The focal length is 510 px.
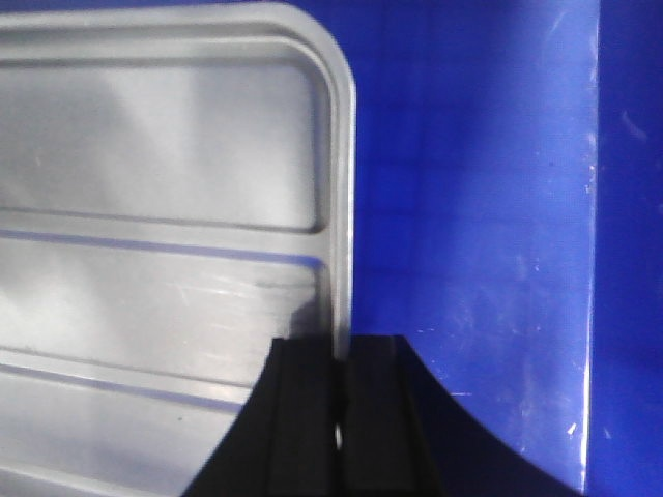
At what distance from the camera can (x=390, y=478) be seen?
73 mm

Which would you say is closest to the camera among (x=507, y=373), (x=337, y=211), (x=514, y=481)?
(x=514, y=481)

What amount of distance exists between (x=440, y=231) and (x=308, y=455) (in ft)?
0.648

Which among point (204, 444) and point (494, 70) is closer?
point (204, 444)

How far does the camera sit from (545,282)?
25.4 cm

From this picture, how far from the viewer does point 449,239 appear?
26.1 centimetres

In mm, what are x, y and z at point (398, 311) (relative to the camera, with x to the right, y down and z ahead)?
(34, 40, 256)

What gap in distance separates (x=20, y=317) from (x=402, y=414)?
0.407 ft

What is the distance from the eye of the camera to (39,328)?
15.1cm

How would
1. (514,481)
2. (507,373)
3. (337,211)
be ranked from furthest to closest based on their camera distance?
(507,373) → (337,211) → (514,481)

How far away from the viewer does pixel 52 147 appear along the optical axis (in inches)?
5.46

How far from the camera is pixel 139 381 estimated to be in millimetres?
145

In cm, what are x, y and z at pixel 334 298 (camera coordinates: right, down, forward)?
(0.1, 1.6, 11.8)

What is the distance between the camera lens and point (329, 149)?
0.121 m

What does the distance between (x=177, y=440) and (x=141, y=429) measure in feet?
0.038

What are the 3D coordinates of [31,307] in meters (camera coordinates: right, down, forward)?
(-0.087, 0.022, 0.151)

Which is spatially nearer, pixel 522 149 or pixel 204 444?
pixel 204 444

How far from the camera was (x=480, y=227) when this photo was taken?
0.260m

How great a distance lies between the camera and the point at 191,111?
0.127 metres

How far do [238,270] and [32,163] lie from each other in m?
0.065

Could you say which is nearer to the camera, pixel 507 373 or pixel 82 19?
pixel 82 19

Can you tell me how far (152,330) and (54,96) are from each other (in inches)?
2.65

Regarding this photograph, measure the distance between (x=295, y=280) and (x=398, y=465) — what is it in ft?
0.198
